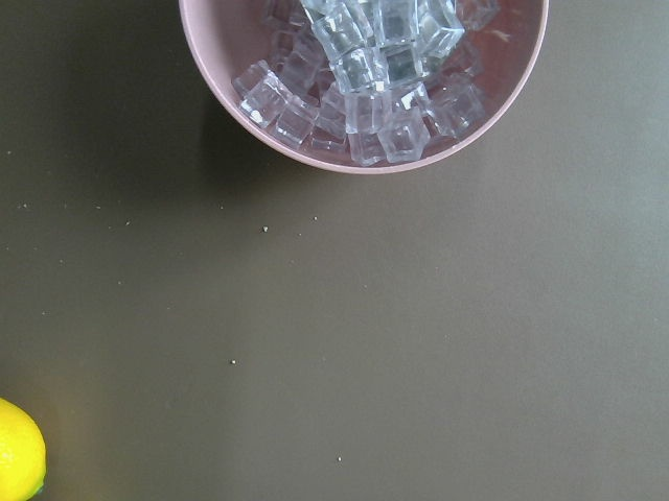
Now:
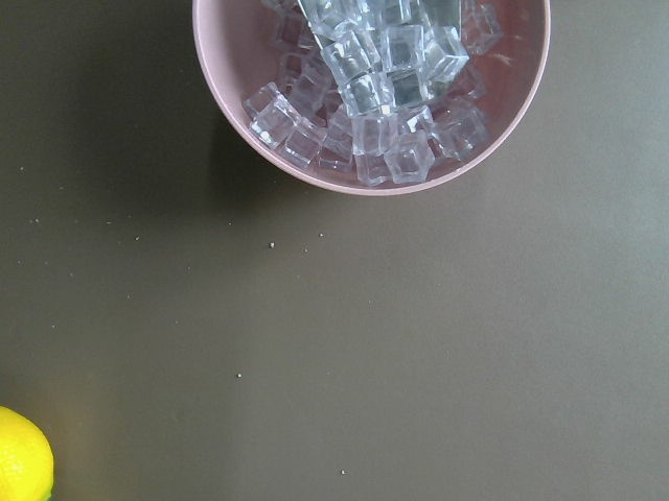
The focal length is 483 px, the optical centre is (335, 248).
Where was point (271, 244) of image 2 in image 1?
[264, 228]
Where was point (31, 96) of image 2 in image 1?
[17, 78]
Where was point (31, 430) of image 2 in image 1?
[22, 418]
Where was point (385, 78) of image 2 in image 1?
[378, 54]
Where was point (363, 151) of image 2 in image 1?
[356, 130]
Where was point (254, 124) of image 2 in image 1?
[244, 102]
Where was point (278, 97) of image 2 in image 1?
[268, 74]
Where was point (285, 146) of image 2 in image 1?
[277, 126]
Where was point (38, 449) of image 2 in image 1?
[28, 437]
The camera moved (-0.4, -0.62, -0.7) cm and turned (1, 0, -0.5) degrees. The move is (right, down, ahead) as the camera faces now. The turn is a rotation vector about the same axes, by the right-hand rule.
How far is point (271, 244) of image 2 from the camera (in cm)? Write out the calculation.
Match in image 1: (264, 228)
Lens distortion: small
Without the rotation = (264, 228) rotated by (-1, 0, 0.5) degrees = (264, 236)
Parallax in y = 236 - 244 = -8 px, too small to triangulate
Estimated depth: about 36.2 cm
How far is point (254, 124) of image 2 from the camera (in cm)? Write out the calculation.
Match in image 1: (244, 102)
Lens distortion: small
Without the rotation = (244, 102) rotated by (-1, 0, 0.5) degrees = (246, 110)
Parallax in y = 110 - 124 = -14 px
Pixels from centre = 110 - 248 = -138 px
Depth = (focal length * move down - pixels from centre * move ahead) / parallax = (483 * (-0.62) - (-138) * (-0.7)) / (-14) = (-299.46 - 96.6) / (-14) = -396.06 / (-14) = 28.3 cm
